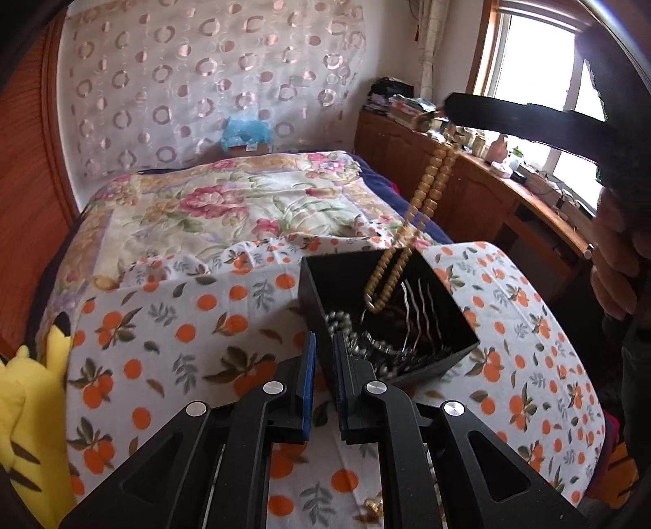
Estimate the distance from the camera to the floral bedspread @ (227, 203). In m, please. No need to be exact. Reply in plain English.
Answer: The floral bedspread @ (227, 203) is at a depth of 0.87 m.
What depth would a depth sensor at the camera report for the spot at (471, 235), in m? No need to be exact. Reply in plain English.
Answer: Relative to the camera, the spot at (471, 235) sits at a depth of 1.26 m.
which is nearer, the black open box @ (313, 292) or the wooden sideboard @ (480, 191)
Reply in plain English.
Answer: In the depth comparison of the black open box @ (313, 292) and the wooden sideboard @ (480, 191), the closer one is the black open box.
which one is more distant the orange-print cloth @ (195, 321) or the spot at (464, 159)
Reply in plain English.
Answer: Depth comparison of the orange-print cloth @ (195, 321) and the spot at (464, 159): the farther is the spot at (464, 159).
Could you work out the distance between the floral bedspread @ (227, 203) and the black open box @ (313, 292), in m? No need to be exact. Reply in plain English.
Answer: Taking depth into account, the floral bedspread @ (227, 203) and the black open box @ (313, 292) are 0.82 m apart.
what is distance of the spot at (152, 390) to the camera
In m, please. No need to be exact. Reply in plain English.
Answer: The spot at (152, 390) lies at roughly 0.16 m from the camera.
